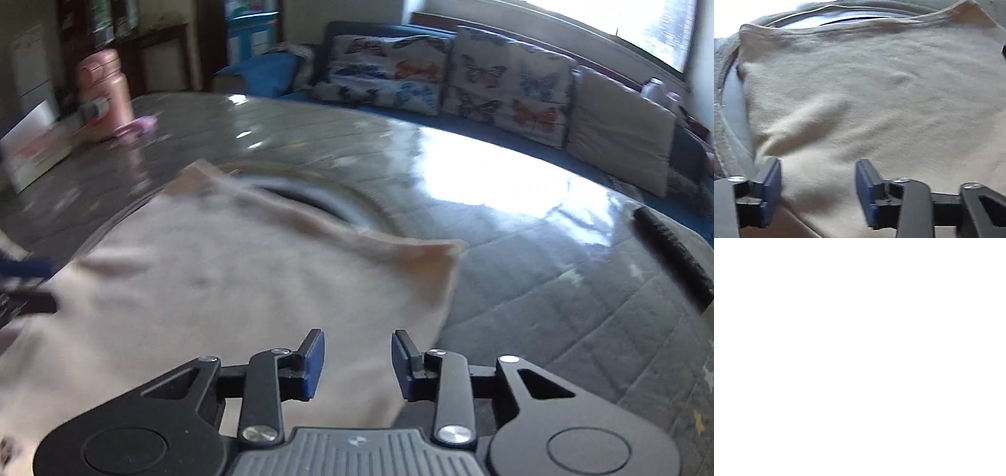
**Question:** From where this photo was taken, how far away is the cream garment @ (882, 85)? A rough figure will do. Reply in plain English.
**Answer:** The z-distance from the camera to the cream garment @ (882, 85) is 27 cm.

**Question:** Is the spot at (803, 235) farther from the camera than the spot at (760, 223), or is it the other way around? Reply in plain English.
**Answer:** Comparing the spot at (803, 235) with the spot at (760, 223), the object at greater depth is the spot at (803, 235).

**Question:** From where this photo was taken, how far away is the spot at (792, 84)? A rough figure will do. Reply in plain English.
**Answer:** Seen from the camera, the spot at (792, 84) lies at a depth of 26 cm.

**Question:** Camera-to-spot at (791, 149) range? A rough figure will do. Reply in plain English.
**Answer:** By my estimate, the spot at (791, 149) is 21 cm from the camera.

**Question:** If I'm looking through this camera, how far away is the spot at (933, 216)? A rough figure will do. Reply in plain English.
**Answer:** Measured from the camera, the spot at (933, 216) is 9 cm away.

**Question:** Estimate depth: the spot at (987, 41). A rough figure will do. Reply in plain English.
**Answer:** Relative to the camera, the spot at (987, 41) sits at a depth of 34 cm.

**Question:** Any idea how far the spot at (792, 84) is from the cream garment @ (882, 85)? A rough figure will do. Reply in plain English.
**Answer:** The segment joining the spot at (792, 84) and the cream garment @ (882, 85) has a length of 7 cm.

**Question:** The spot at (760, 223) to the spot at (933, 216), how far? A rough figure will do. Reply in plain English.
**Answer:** The spot at (760, 223) and the spot at (933, 216) are 5 cm apart.

